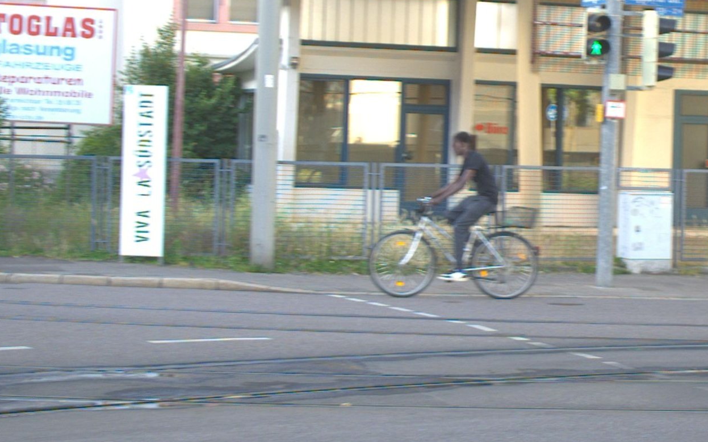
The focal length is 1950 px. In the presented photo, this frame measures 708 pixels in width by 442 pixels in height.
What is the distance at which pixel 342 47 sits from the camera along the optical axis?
34868 mm

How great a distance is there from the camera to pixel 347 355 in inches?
551

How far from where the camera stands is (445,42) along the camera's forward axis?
35.5 metres

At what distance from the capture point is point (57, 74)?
34.1 meters

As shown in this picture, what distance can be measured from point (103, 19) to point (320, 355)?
21152 millimetres

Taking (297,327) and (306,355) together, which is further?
(297,327)

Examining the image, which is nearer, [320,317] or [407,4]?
[320,317]

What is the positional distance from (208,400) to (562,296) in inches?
388

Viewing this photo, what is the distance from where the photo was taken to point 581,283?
22.4 meters

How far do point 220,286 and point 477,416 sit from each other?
10.1 meters

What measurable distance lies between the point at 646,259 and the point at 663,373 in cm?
1070

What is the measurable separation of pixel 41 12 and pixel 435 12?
7.08 m

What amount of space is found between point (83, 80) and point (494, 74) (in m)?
7.57

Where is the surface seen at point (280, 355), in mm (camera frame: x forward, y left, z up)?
(13888, 523, -949)

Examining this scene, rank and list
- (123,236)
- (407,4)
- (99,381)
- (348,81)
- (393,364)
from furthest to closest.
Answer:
(348,81) > (407,4) > (123,236) > (393,364) > (99,381)

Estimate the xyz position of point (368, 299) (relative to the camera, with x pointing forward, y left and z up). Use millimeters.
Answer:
(19744, -151, -792)

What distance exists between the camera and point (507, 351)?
14620 millimetres

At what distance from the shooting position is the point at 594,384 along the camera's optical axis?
1273 cm

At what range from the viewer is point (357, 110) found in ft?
116

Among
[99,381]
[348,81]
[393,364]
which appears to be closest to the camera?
[99,381]

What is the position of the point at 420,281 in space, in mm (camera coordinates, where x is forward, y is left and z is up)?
(20273, -696, -627)

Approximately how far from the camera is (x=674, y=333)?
1645 centimetres

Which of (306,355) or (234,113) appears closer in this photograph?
(306,355)
